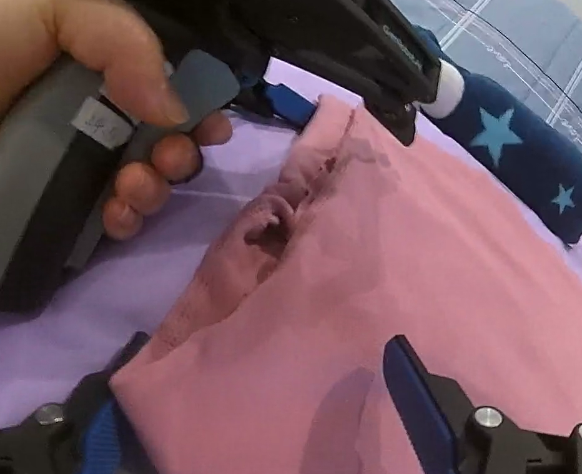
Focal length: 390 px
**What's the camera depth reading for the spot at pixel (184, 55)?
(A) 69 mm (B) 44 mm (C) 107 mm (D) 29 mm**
(C) 107 mm

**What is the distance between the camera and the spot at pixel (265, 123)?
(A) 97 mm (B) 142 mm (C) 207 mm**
(C) 207 mm

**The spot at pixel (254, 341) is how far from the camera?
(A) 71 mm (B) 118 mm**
(B) 118 mm

